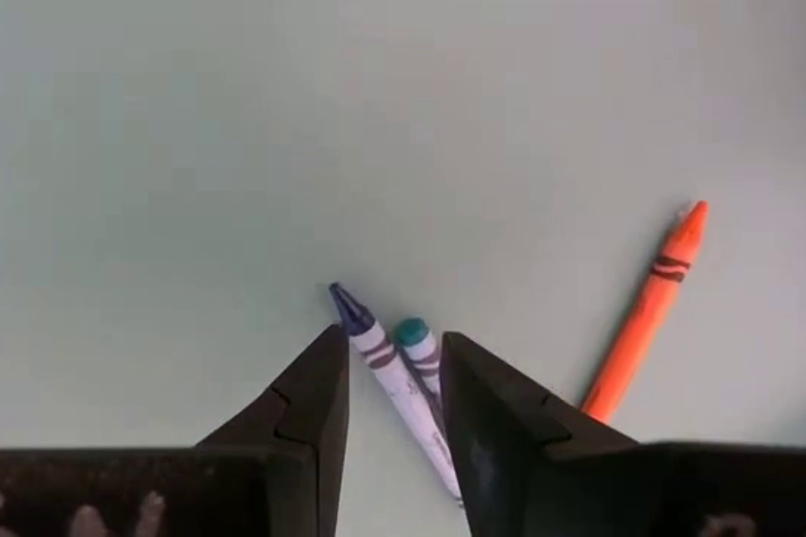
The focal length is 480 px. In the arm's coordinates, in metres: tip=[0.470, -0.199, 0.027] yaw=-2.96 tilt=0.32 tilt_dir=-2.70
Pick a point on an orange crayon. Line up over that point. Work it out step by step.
Orange crayon: pixel (682, 246)
Spot straight below the gripper: (356, 323)
Error right in the image ≈ 0.102 m
Error up in the image ≈ 0.015 m
Image right, in the arm's axes = (cos(yaw), sin(yaw)) = (cos(-2.96), sin(-2.96)) = (-0.984, -0.181)
Image up, in the arm's axes = (-sin(yaw), cos(yaw)) = (0.181, -0.984)
Move = error right * image right + error up * image up = 0.102 * (-0.984, -0.181) + 0.015 * (0.181, -0.984) = (-0.098, -0.033) m
Goal = tip + move = (0.470, -0.199) + (-0.098, -0.033) = (0.372, -0.232) m
Distance to move = sqrt((-0.098)^2 + (-0.033)^2) = 0.103 m
Lined up to begin with (within 0.02 m)? 0.103 >= 0.02, so no
